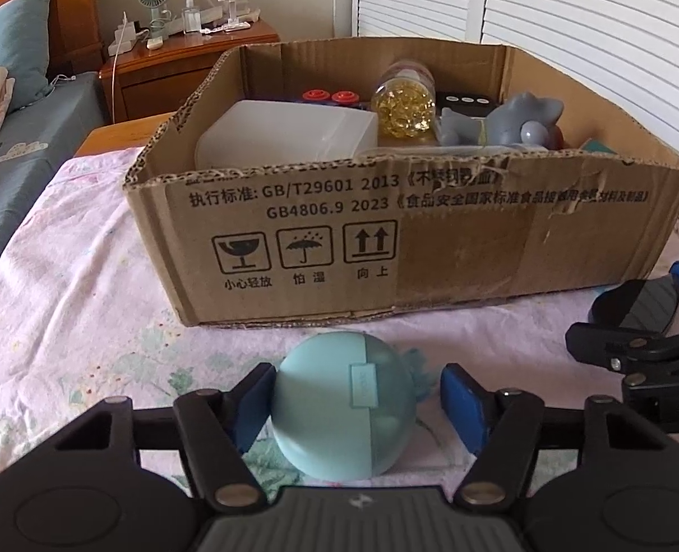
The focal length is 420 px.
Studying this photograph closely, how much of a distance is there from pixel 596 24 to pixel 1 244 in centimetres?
83.6

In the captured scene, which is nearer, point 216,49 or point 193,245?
point 193,245

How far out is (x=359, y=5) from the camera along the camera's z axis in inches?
47.15

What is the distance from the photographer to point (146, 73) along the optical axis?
0.87 meters

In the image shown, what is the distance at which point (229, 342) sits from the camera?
17.6 centimetres

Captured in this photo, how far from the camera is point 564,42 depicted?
474mm

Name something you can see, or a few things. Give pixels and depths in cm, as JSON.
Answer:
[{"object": "grey toy", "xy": [504, 123], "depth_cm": 19.8}, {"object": "round light-blue case", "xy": [344, 402], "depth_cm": 13.0}, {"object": "white container", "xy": [287, 139], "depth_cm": 19.0}, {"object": "cardboard box", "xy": [478, 256], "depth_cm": 16.3}, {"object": "wooden nightstand", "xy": [184, 58], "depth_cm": 87.7}]

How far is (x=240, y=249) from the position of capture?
15.1 centimetres

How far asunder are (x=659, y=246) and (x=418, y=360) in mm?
141

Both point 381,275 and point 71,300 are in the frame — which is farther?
point 71,300

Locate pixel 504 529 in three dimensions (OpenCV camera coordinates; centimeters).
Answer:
(2.4, 3.7, 4.9)

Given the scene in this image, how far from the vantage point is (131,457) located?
6.8 centimetres

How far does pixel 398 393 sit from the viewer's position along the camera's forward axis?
13.5 cm

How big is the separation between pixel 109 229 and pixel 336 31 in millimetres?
1369

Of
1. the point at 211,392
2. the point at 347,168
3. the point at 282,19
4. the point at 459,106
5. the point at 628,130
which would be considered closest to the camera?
the point at 211,392

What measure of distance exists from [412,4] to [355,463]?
1.08m

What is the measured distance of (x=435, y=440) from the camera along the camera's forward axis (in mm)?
142

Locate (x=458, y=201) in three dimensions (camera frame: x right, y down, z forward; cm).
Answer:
(4.2, -2.7, 14.4)
